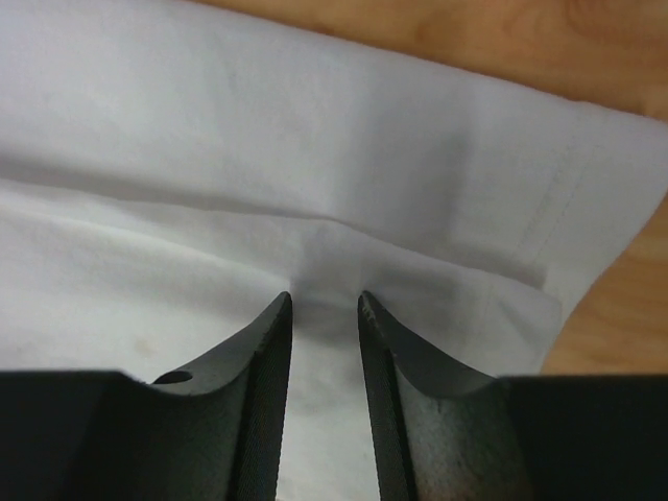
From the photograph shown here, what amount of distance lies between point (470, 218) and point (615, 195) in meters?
0.04

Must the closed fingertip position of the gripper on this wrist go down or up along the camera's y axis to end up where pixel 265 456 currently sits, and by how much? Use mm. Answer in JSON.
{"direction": "down", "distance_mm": 23}

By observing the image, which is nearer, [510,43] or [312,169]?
[510,43]

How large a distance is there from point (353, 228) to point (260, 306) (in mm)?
48

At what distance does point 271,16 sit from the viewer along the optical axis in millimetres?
123

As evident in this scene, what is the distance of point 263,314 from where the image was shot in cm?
11.9

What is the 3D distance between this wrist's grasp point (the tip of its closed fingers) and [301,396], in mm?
51

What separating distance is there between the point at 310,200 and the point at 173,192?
5.0 cm

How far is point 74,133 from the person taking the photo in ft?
0.47

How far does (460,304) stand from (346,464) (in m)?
0.10

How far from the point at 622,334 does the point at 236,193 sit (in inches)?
5.62

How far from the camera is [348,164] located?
13.4 centimetres

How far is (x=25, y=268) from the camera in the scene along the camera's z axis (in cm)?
16.3

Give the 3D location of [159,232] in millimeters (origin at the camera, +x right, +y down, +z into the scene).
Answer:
(-64, -6, 151)

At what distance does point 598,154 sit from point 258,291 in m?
0.12

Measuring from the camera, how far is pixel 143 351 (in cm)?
17.4

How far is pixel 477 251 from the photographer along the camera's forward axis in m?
0.14

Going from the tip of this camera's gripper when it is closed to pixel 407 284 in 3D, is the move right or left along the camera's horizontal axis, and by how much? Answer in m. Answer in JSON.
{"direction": "right", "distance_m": 0.029}

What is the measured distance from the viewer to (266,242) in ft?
0.48

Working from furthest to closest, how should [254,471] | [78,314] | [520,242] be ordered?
[78,314]
[520,242]
[254,471]

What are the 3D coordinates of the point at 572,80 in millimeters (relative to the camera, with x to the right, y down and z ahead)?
(69, -48, 114)

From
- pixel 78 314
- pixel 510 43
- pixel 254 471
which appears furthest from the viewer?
pixel 78 314

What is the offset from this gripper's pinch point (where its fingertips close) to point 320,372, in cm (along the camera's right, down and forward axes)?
(-0.2, 3.1, 1.8)

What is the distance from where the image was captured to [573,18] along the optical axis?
10.9 cm

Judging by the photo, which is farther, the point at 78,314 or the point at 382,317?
the point at 78,314

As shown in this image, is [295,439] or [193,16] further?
[295,439]

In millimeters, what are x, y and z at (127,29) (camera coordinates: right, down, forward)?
(-65, -71, 129)
